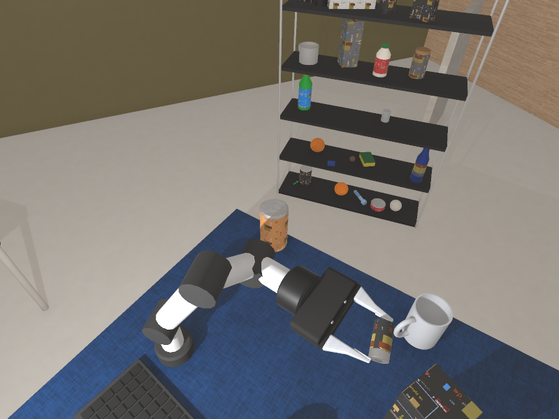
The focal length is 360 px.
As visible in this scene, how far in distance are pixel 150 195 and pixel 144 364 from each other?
1675 mm

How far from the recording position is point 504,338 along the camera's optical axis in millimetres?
1593

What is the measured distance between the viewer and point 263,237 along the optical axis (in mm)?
859

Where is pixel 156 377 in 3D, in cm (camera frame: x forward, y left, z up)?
(65.6, 22.2, -30.3)

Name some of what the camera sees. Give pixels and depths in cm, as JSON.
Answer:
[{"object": "battery", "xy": [381, 341], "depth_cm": 46.4}, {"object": "mug", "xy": [421, 329], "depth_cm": 67.5}, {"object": "can", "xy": [274, 223], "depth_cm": 81.1}]

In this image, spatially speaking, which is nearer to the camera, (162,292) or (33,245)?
(162,292)

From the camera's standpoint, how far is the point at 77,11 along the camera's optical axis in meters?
2.35

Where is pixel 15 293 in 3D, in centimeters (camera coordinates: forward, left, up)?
(171.3, 124.5, -39.6)

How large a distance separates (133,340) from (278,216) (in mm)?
386

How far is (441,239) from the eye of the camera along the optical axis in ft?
6.56

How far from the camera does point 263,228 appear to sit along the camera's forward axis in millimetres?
837

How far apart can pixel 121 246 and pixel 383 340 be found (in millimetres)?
1759

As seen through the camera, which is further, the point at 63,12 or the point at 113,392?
the point at 63,12

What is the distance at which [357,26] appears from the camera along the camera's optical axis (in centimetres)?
158.9

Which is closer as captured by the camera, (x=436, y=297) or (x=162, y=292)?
(x=436, y=297)

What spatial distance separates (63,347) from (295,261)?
4.088ft

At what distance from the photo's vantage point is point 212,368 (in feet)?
2.24

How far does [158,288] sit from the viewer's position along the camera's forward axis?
807 mm
